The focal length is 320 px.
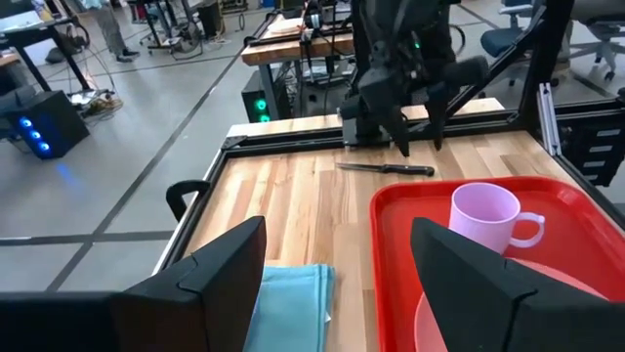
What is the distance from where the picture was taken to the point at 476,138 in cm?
74.9

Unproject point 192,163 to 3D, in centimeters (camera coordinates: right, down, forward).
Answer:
(-98.0, -12.1, 253.5)

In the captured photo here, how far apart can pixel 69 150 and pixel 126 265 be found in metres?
2.022

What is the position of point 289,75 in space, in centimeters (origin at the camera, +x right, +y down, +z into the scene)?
(-19.0, -77.4, 237.6)

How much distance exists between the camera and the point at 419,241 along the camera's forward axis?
0.100 meters

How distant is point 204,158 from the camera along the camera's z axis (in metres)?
2.565

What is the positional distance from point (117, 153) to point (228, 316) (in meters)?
3.330

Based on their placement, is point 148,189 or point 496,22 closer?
point 148,189

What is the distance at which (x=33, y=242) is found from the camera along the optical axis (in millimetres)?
2029

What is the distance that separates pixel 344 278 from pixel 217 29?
602.0cm

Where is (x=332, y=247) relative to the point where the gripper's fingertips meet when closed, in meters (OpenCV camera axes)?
(0.021, 0.101, 0.443)

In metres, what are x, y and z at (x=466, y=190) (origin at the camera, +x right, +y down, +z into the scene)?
(0.235, 0.018, 0.489)

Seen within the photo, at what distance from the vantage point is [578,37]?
2936mm

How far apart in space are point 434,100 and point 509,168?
1.207 feet

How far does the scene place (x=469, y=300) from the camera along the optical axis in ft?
0.244

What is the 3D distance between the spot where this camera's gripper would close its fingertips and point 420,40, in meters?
0.338

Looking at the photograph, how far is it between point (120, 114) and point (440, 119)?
4.036m

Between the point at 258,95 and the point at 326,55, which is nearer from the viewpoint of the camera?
the point at 326,55

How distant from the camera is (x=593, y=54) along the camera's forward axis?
9.719 ft

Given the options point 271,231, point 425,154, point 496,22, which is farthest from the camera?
point 496,22

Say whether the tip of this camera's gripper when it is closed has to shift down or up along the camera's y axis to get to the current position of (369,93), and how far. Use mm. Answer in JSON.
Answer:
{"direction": "up", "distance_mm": 121}

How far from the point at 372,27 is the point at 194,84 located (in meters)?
4.186

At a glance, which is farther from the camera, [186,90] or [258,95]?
[186,90]

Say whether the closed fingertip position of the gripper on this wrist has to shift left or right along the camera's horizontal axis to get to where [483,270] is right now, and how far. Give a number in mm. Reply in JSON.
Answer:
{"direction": "right", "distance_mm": 27}

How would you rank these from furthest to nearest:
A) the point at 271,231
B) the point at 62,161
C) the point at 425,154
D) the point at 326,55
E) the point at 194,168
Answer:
the point at 62,161 > the point at 194,168 > the point at 326,55 > the point at 425,154 > the point at 271,231

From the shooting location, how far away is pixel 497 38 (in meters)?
2.865

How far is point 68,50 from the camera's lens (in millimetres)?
3716
